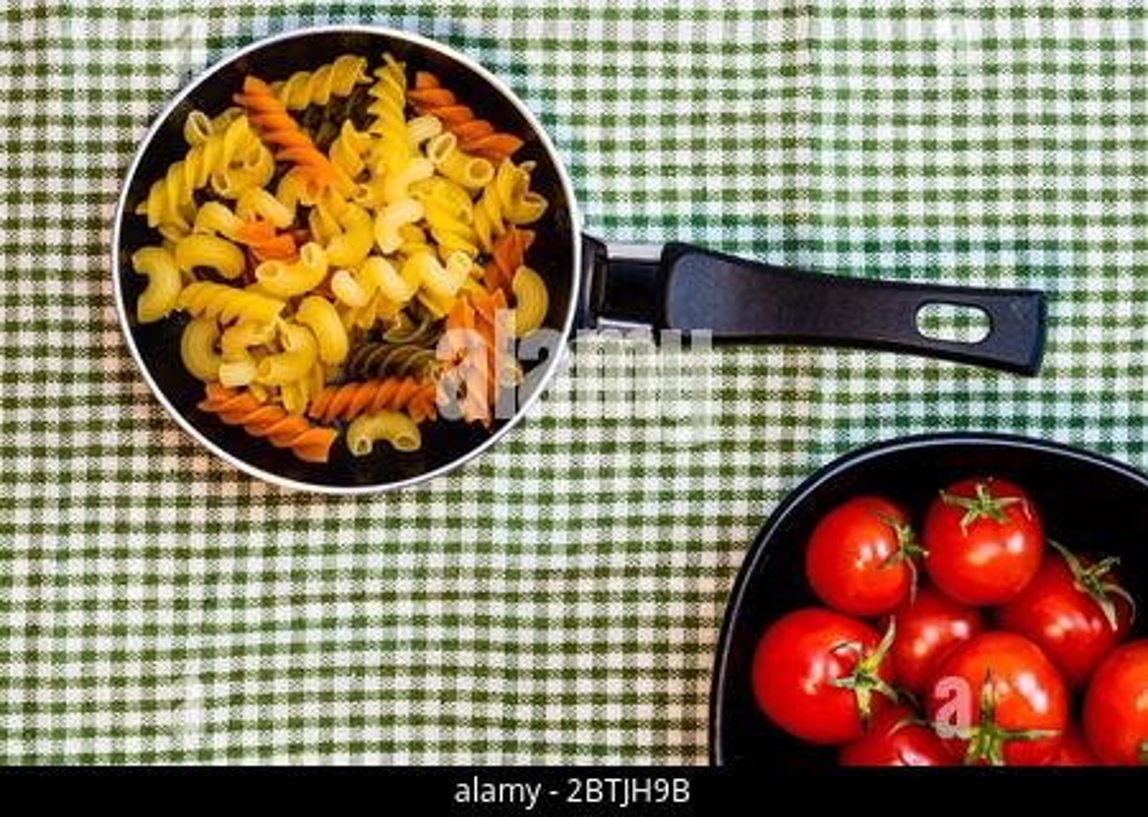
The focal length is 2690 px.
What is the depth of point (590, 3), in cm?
92.0
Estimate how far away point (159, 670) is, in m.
0.919
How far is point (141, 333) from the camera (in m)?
0.897
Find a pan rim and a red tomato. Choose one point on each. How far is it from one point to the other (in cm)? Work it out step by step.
Pan rim: at (422, 44), depth ≈ 88.9 cm
Red tomato: at (822, 675), depth ≈ 85.5 cm
Difference across the image ≈ 24.2 cm
Depth difference = 88.9 − 85.5 = 3.4 cm
Total distance = √(difference across the image² + depth difference²) = √(24.2² + 3.4²) = 24.4 cm
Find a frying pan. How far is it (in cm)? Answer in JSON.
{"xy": [565, 271], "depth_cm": 89.6}
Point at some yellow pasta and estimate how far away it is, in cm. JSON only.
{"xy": [228, 302], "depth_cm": 88.6}
